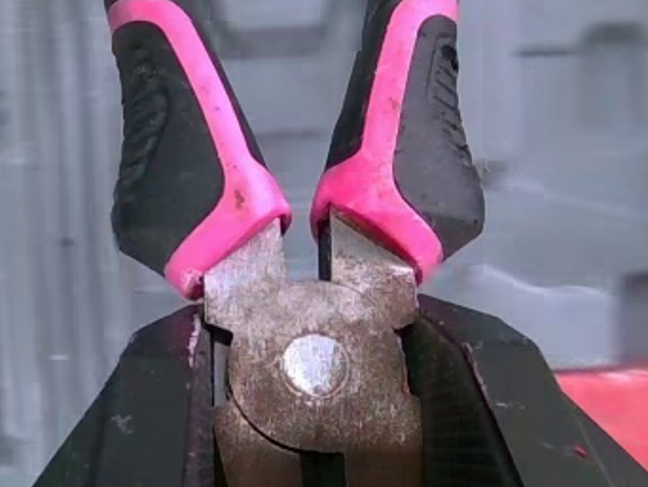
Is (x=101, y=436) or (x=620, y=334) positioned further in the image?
(x=620, y=334)

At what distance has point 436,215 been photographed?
0.089m

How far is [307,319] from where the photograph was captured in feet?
0.283

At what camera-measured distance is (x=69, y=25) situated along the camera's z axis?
5.00 inches

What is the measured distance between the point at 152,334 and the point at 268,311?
1.4 centimetres

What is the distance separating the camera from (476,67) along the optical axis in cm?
14.2

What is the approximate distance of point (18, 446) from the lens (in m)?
0.133

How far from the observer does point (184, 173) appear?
0.286ft

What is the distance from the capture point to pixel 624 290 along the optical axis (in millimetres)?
146

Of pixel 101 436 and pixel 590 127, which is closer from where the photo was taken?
pixel 101 436

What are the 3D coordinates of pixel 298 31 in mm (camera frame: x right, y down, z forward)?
(-5, -40, 140)

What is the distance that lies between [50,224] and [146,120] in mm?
46

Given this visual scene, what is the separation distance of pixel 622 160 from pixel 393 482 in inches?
3.50

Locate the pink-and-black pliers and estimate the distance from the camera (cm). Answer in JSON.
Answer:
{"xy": [273, 196], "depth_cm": 8.7}

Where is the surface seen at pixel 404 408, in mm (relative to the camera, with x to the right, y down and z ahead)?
(9, 19, 86)

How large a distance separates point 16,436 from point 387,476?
0.082 metres

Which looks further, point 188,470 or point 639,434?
point 639,434

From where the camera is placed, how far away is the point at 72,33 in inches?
5.01
